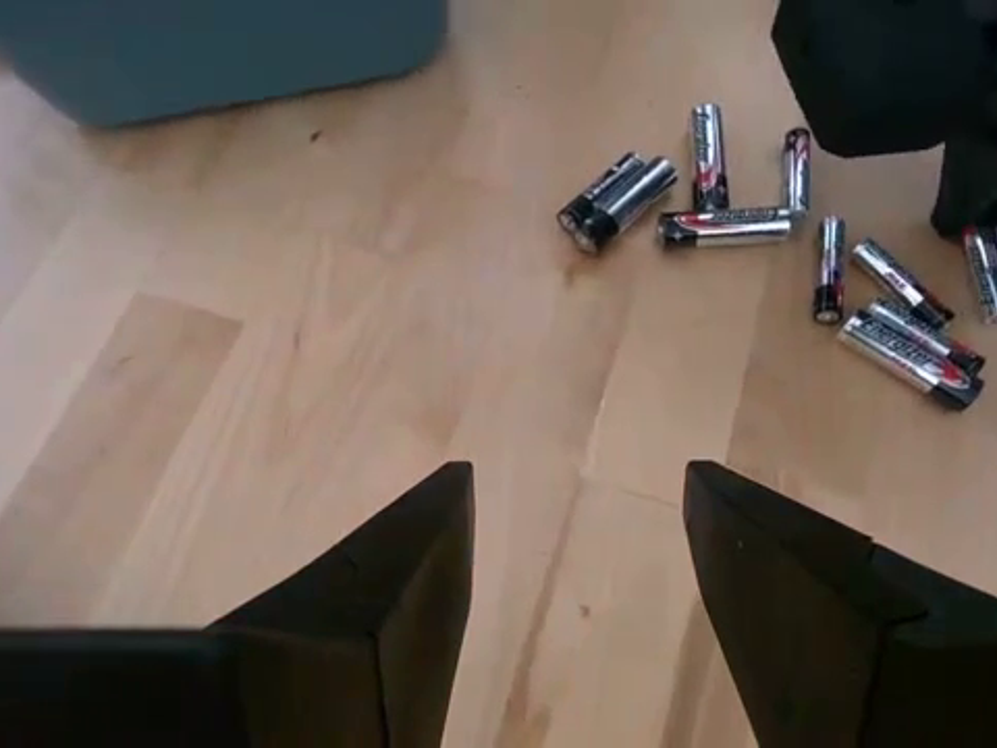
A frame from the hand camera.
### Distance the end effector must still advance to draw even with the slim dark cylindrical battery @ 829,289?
~152 mm

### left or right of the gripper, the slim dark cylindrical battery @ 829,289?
right

